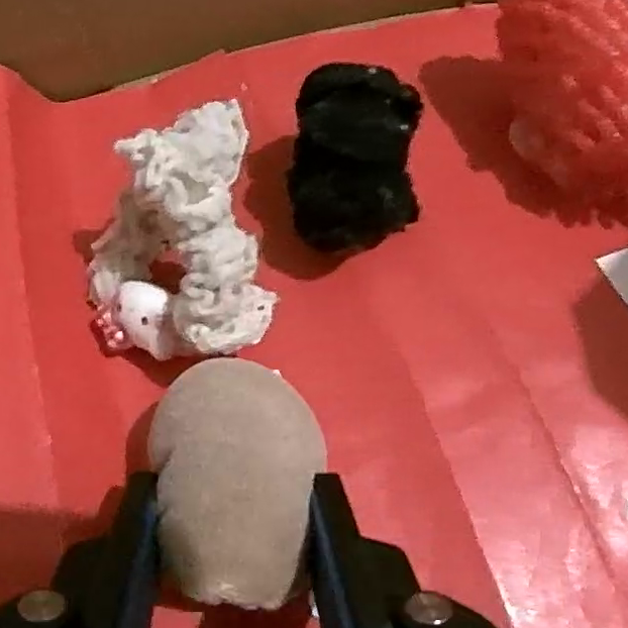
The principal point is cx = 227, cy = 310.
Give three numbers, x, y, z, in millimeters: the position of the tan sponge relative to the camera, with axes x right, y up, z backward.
[1, -22, -105]
